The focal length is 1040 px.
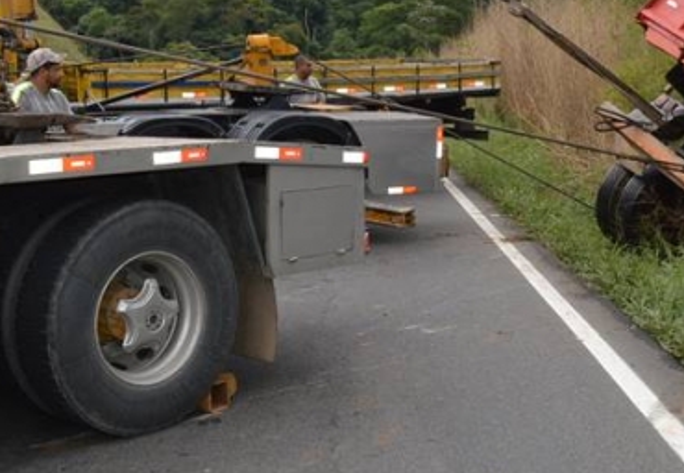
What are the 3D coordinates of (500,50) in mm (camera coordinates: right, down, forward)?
(3082, -3626, 20273)

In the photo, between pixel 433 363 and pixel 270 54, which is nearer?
pixel 433 363

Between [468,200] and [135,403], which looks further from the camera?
[468,200]

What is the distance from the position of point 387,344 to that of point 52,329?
103 inches

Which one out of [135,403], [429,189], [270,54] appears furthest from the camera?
[270,54]

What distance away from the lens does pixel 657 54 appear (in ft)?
49.7

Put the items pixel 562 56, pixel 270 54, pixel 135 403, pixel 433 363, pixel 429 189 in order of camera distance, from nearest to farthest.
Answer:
pixel 135 403, pixel 433 363, pixel 429 189, pixel 270 54, pixel 562 56

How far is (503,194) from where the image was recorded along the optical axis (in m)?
12.7

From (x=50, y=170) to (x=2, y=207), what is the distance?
572mm

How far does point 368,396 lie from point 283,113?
5.01m

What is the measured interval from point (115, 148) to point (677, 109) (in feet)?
18.7

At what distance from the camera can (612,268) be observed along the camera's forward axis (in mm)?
8353

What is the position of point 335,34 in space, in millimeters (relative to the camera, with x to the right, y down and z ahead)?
(-199, -6341, 32301)

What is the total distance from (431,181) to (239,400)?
17.6 ft

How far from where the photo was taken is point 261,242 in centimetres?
545

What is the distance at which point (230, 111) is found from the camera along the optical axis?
1111cm

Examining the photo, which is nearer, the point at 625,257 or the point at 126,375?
the point at 126,375

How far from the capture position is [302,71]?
42.0ft

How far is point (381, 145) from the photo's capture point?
1014cm

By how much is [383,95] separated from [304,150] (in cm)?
1029

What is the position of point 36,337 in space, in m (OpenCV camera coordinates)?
(-1.34, 0.44, 4.51)

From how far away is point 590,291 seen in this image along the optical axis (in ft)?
26.5

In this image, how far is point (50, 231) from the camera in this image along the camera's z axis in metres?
4.68
